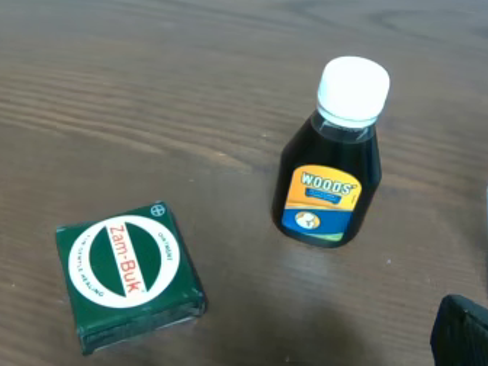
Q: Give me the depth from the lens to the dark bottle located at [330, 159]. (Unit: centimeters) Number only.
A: 23.6
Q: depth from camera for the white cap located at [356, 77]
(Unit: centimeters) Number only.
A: 21.5
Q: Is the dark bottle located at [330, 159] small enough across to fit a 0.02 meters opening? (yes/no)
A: No
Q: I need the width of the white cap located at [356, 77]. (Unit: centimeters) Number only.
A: 3.0
